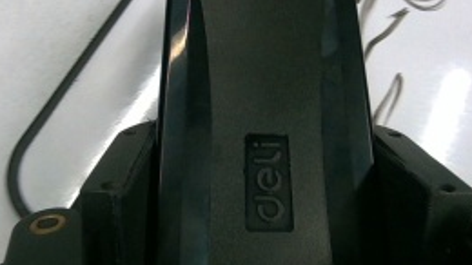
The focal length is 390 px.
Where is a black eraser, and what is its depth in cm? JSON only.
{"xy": [260, 146], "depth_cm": 7.7}
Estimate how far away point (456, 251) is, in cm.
6.4
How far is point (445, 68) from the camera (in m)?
0.13
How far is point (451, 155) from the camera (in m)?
0.12
